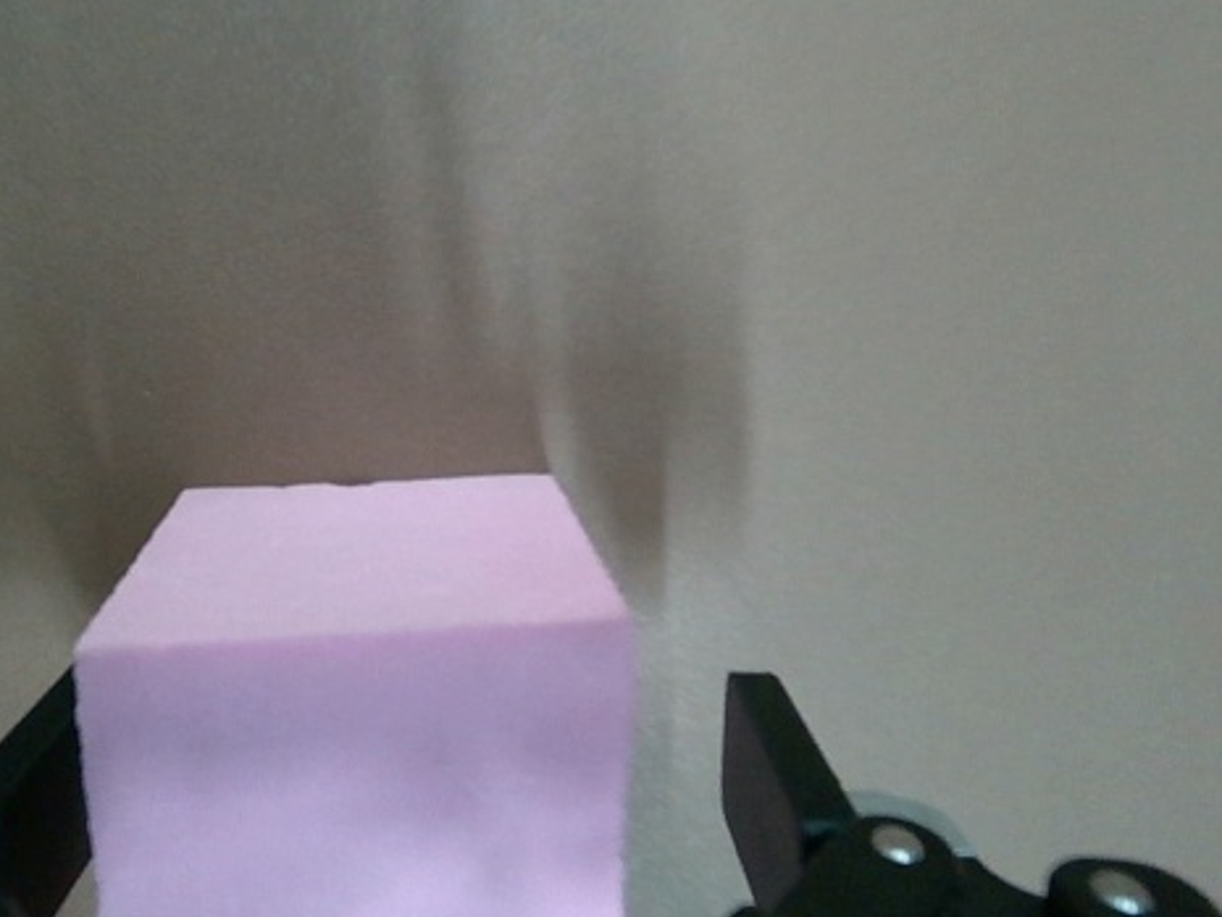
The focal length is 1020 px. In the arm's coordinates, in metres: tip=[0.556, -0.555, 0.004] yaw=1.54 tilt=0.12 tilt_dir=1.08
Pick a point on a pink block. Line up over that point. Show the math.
Pink block: at (358, 694)
Spot straight below the gripper: (427, 724)
Error right in the image ≈ -0.009 m
Error up in the image ≈ 0.032 m
Image right, in the arm's axes = (cos(yaw), sin(yaw)) = (cos(1.54), sin(1.54)) = (0.031, 1.000)
Image up, in the arm's axes = (-sin(yaw), cos(yaw)) = (-1.000, 0.031)
Move = error right · image right + error up · image up = -0.009 · (0.031, 1.000) + 0.032 · (-1.000, 0.031) = (-0.032, -0.008) m
Goal = tip + move = (0.556, -0.555) + (-0.032, -0.008) = (0.524, -0.563) m
Distance to move = √((-0.032)² + (-0.008)²) = 0.033 m
Lined up before moving (within 0.02 m)? 0.033 ≥ 0.02, so no
